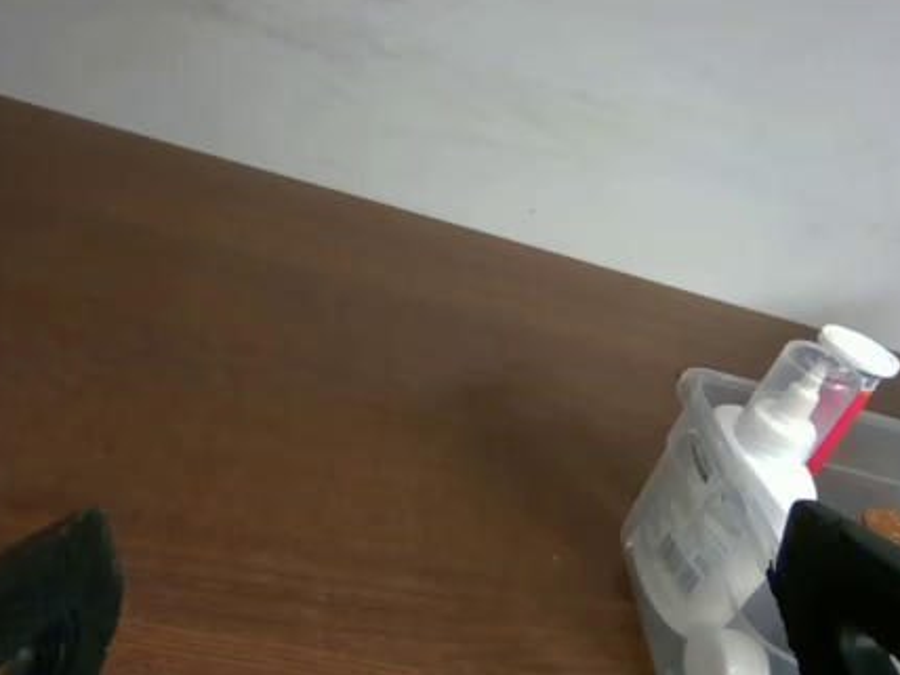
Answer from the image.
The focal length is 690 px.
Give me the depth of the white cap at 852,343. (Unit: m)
0.298
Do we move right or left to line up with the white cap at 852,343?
right
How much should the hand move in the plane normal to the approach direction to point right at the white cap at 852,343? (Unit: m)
right by 0.175, down by 0.076
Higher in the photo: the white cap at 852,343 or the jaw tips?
the white cap at 852,343
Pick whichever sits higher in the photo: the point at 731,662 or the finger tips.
the finger tips
